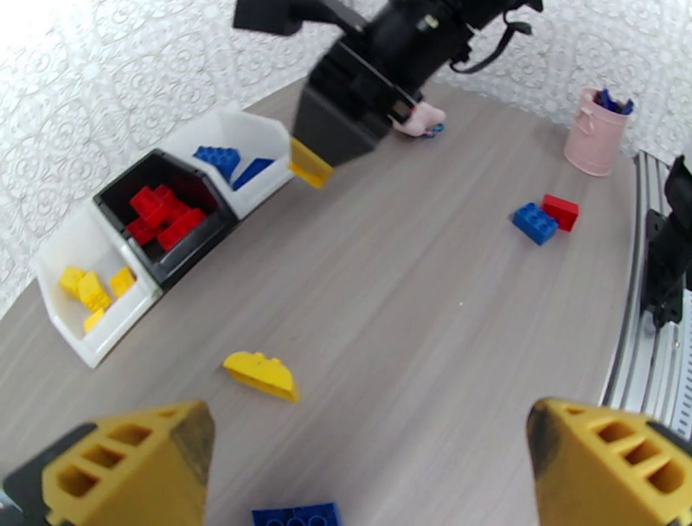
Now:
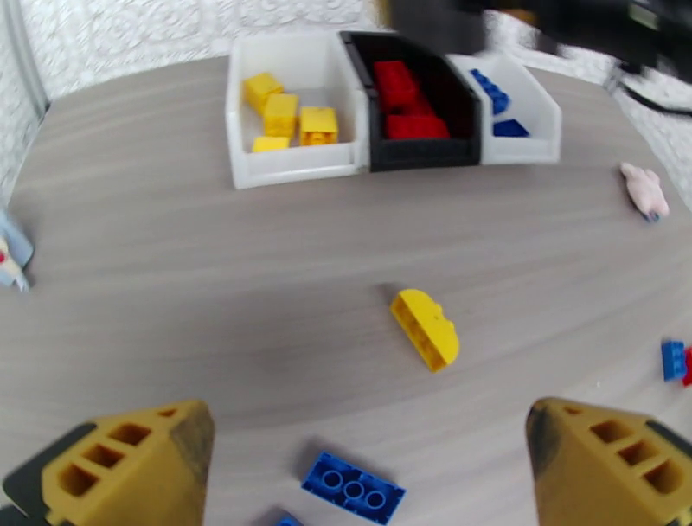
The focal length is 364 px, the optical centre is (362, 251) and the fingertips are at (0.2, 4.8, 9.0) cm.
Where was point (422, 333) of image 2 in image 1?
[260, 381]
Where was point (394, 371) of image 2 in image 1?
[267, 422]
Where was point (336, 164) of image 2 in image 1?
[138, 303]
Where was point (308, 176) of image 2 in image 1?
[127, 326]
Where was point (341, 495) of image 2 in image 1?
out of view
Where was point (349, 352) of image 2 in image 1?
[227, 430]
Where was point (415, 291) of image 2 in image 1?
[234, 355]
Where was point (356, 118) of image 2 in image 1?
[129, 260]
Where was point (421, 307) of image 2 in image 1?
[245, 363]
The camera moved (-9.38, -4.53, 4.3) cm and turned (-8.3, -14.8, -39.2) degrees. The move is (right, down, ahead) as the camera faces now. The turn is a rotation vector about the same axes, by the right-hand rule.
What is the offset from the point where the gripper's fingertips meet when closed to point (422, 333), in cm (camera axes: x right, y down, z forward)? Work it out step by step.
Same point in image 1: (260, 381)
Lens distortion: too large to triangulate
Estimated depth ≈ 26.9 cm
Right of the camera ≈ 4.6 cm
Down from the camera ≈ 6.2 cm
Offset = (right, down, depth) - fingertips = (4.6, 6.2, 26.9) - (0.2, 4.8, 9.0) = (4.4, 1.4, 17.9) cm
Would closing now pinch that exact spot? no
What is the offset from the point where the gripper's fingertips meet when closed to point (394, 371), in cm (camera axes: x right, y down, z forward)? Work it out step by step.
Same point in image 1: (267, 422)
Lens distortion: too large to triangulate
Estimated depth ≈ 26.2 cm
Right of the camera ≈ 2.4 cm
Down from the camera ≈ 9.0 cm
Offset = (right, down, depth) - fingertips = (2.4, 9.0, 26.2) - (0.2, 4.8, 9.0) = (2.2, 4.2, 17.2) cm
Would closing now pinch that exact spot? no
